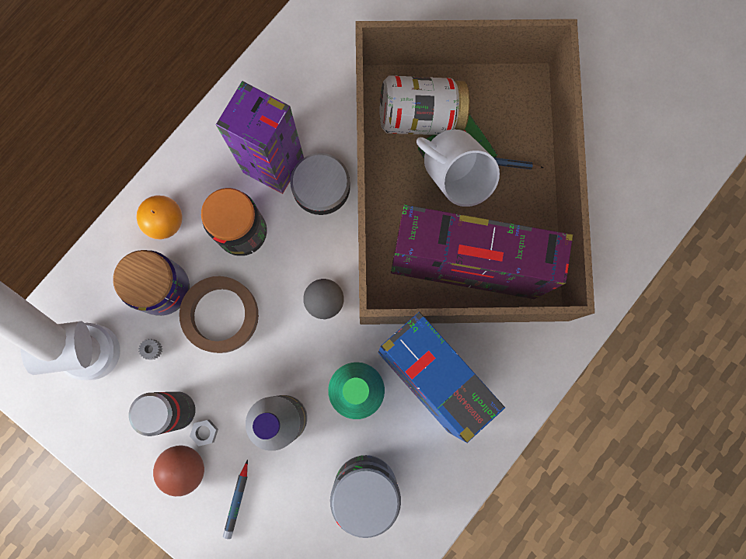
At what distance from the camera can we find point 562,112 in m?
1.030

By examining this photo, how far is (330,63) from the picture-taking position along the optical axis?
109.7 cm

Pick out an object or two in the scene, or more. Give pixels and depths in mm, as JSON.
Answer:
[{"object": "box", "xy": [440, 379], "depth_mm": 839}, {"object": "bottle", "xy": [356, 390], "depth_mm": 826}]

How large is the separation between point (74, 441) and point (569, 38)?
0.880m

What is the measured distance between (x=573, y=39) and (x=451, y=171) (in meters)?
0.238

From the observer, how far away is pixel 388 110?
973mm

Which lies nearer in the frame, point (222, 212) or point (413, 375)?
point (413, 375)

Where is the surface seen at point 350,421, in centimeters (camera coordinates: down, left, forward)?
(19.9, 3.2, 102.2)

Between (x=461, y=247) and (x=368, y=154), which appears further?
(x=368, y=154)

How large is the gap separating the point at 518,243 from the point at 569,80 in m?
0.268

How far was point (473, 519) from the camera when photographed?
1.591 metres

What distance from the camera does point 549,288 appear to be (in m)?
0.937

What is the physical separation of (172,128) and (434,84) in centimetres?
74.3

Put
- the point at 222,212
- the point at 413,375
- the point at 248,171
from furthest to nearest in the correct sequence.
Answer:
1. the point at 248,171
2. the point at 222,212
3. the point at 413,375

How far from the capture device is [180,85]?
4.700 feet

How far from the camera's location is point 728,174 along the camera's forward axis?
1.080m

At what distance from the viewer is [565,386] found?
103.2 centimetres

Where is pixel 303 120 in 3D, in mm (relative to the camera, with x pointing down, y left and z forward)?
(-237, 104, 1084)
